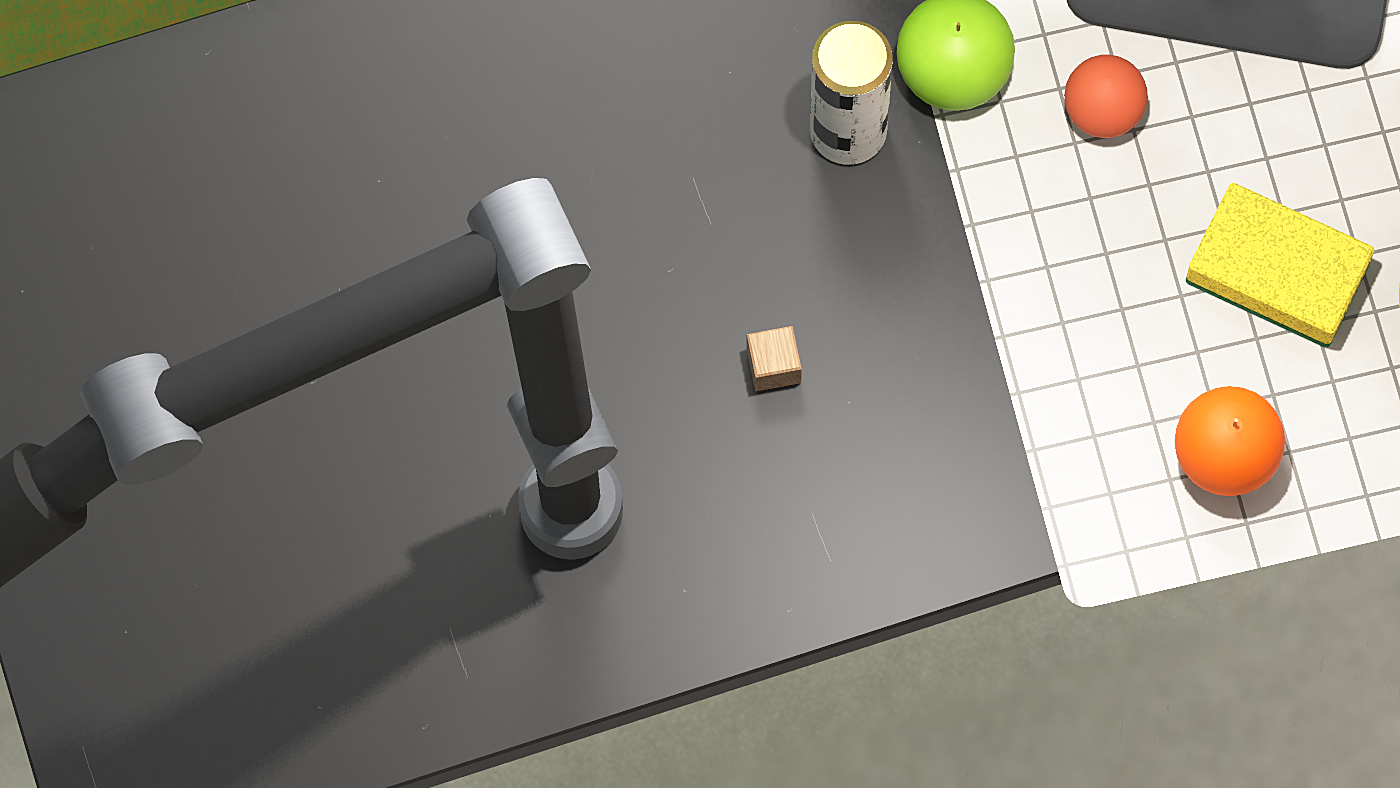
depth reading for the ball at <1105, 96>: 3.2 metres.
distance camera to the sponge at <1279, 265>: 3.2 metres.
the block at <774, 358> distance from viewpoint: 3.2 metres.
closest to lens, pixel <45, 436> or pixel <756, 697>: Pixel <45, 436>.
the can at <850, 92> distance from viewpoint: 3.2 metres.
